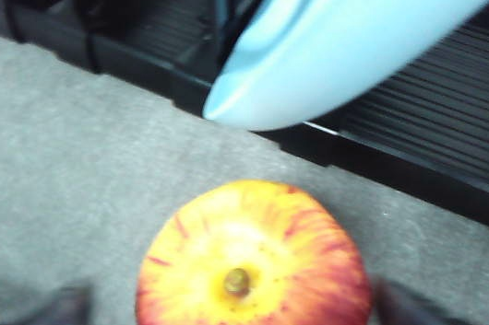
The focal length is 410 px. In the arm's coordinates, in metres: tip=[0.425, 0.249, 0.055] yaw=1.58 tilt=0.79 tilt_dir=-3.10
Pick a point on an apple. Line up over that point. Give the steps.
Apple: at (252, 295)
Going straight down, the gripper lands at: (235, 285)
Error right in the image ≈ 0.005 m
Error up in the image ≈ -0.008 m
Image right, in the arm's axes = (cos(yaw), sin(yaw)) = (cos(1.58), sin(1.58)) = (-0.009, 1.000)
Image up, in the arm's axes = (-sin(yaw), cos(yaw)) = (-1.000, -0.009)
Move = error right × image right + error up × image up = 0.005 × (-0.009, 1.000) + (-0.008) × (-1.000, -0.009) = (0.008, 0.005) m
Goal = tip + move = (0.425, 0.249) + (0.008, 0.005) = (0.433, 0.254) m
Length of the move = √(0.008² + 0.005²) = 0.009 m
Already lined up (within 0.02 m)? 0.009 < 0.02, so yes
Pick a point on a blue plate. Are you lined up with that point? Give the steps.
Blue plate: at (339, 51)
Going straight down, the gripper lands at: (235, 285)
Error right in the image ≈ 0.020 m
Error up in the image ≈ 0.025 m
Image right, in the arm's axes = (cos(yaw), sin(yaw)) = (cos(1.58), sin(1.58)) = (-0.009, 1.000)
Image up, in the arm's axes = (-sin(yaw), cos(yaw)) = (-1.000, -0.009)
Move = error right × image right + error up × image up = 0.020 × (-0.009, 1.000) + 0.025 × (-1.000, -0.009) = (-0.025, 0.020) m
Goal = tip + move = (0.425, 0.249) + (-0.025, 0.020) = (0.400, 0.269) m
Length of the move = √((-0.025)² + 0.020²) = 0.032 m
Lined up (within 0.02 m)? 0.032 ≥ 0.02, so no
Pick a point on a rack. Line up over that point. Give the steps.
Rack: at (432, 133)
Going straight down, the gripper lands at: (235, 285)
Error right in the image ≈ 0.085 m
Error up in the image ≈ 0.073 m
Image right, in the arm's axes = (cos(yaw), sin(yaw)) = (cos(1.58), sin(1.58)) = (-0.009, 1.000)
Image up, in the arm's axes = (-sin(yaw), cos(yaw)) = (-1.000, -0.009)
Move = error right × image right + error up × image up = 0.085 × (-0.009, 1.000) + 0.073 × (-1.000, -0.009) = (-0.074, 0.084) m
Goal = tip + move = (0.425, 0.249) + (-0.074, 0.084) = (0.351, 0.333) m
Length of the move = √((-0.074)² + 0.084²) = 0.112 m
Already lined up (within 0.02 m)? 0.112 ≥ 0.02, so no
